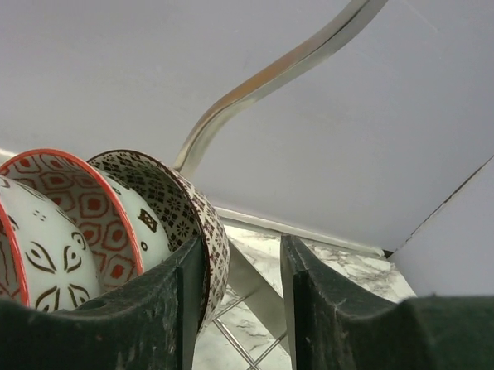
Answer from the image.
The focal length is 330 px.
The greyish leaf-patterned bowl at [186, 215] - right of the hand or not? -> no
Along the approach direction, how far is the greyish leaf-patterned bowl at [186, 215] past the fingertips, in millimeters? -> 8 millimeters
